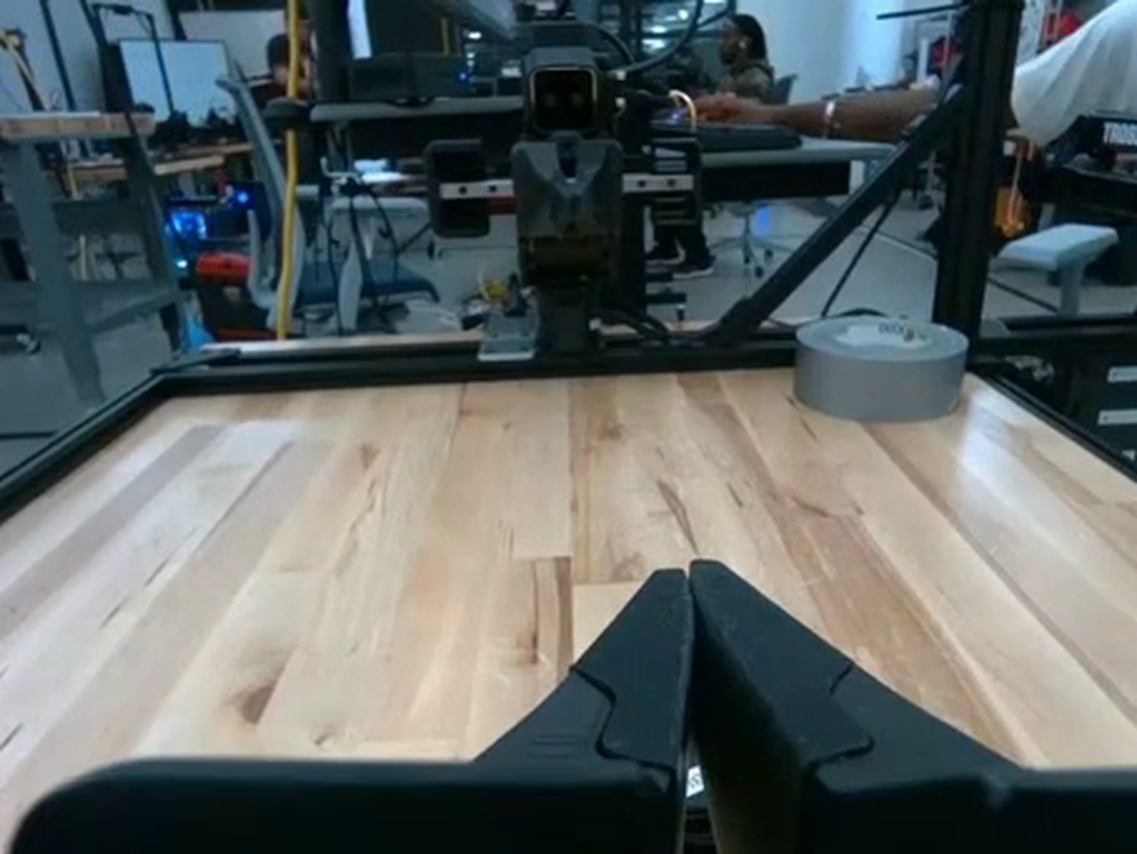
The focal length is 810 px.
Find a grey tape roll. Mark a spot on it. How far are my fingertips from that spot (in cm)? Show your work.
Where the fingertips would meet: pixel (698, 600), depth ~ 11.0 cm
Grey tape roll: pixel (880, 366), depth ~ 62.9 cm
Forward = object depth - fingertip depth = 62.9 - 11.0 = 51.9 cm
Right of the fingertips ~ 19.0 cm
Down from the fingertips ~ -9.0 cm
Total distance = sqrt(forward**2 + right**2 + down**2) = sqrt(51.9**2 + 19.0**2 + (-9.0)**2) = 56.0 cm
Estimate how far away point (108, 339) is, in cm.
303.9
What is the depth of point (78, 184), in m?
2.888
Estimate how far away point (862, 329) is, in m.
0.681
